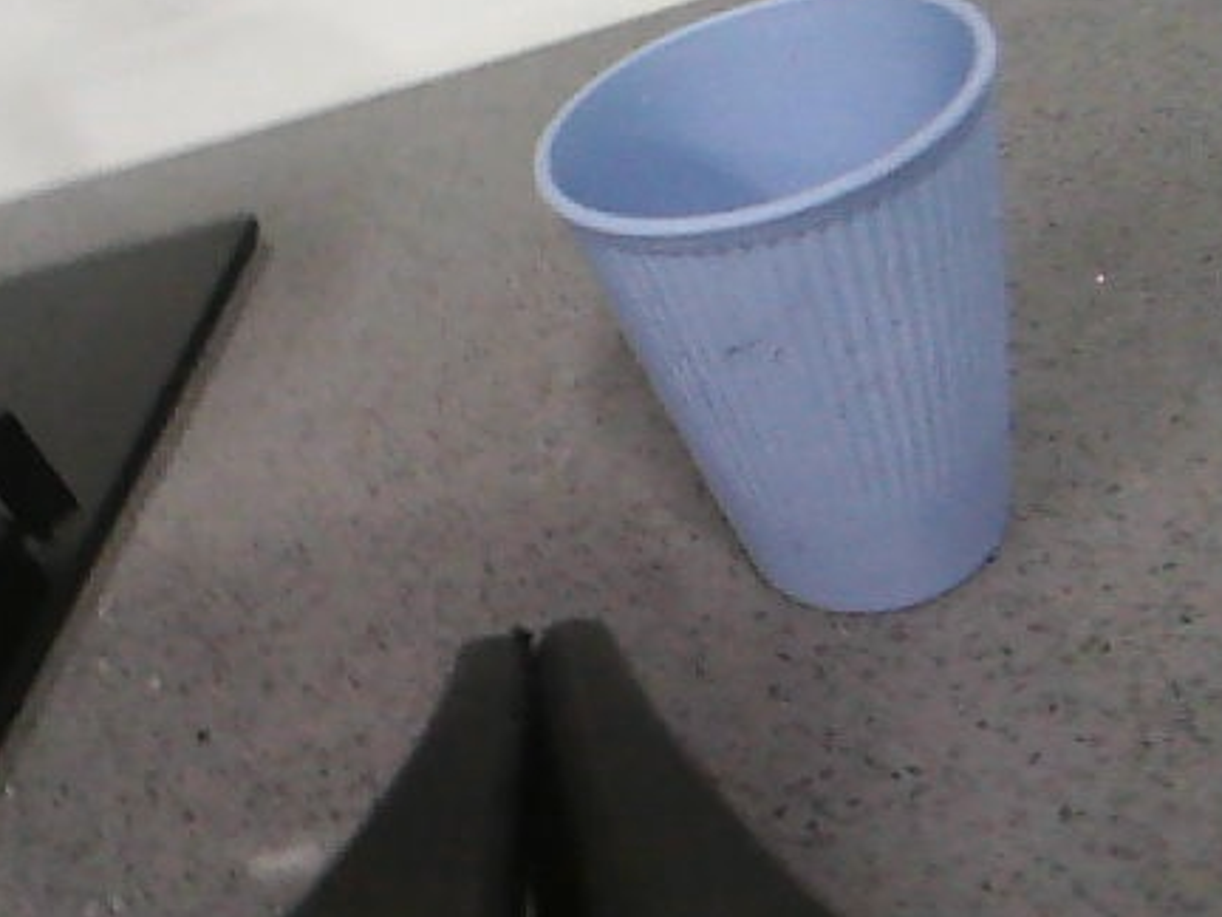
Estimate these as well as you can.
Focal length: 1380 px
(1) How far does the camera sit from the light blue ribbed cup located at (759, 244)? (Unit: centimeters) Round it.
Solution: about 21 centimeters
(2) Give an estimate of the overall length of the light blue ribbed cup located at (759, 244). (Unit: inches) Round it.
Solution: about 5 inches
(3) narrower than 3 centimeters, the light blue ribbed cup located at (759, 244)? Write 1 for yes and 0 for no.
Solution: 0
